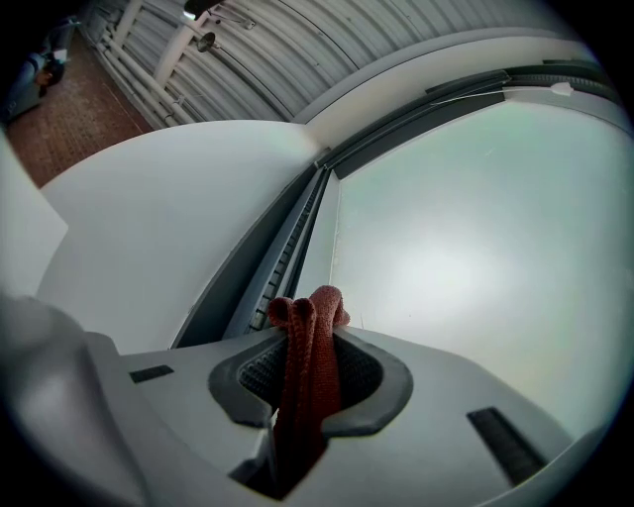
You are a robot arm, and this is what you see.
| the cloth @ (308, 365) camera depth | 0.069 meters |
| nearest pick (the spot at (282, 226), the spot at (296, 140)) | the spot at (282, 226) |
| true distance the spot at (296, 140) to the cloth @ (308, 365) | 0.850 meters |
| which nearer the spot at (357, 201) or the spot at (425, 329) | the spot at (425, 329) |
